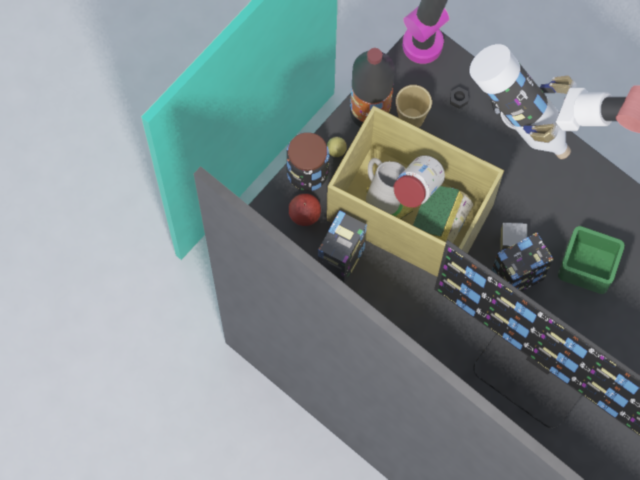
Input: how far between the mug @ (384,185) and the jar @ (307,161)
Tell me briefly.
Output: I get 18 cm.
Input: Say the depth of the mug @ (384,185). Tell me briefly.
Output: About 365 cm.
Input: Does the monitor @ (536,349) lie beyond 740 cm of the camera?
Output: no
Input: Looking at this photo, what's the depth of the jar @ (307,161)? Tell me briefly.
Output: Roughly 372 cm from the viewpoint.
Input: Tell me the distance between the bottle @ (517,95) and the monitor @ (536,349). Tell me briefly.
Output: My estimate is 52 cm.
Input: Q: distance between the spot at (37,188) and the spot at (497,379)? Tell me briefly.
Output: My estimate is 161 cm.
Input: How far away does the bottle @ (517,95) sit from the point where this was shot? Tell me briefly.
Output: Roughly 344 cm.
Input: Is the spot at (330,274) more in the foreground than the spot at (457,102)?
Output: yes
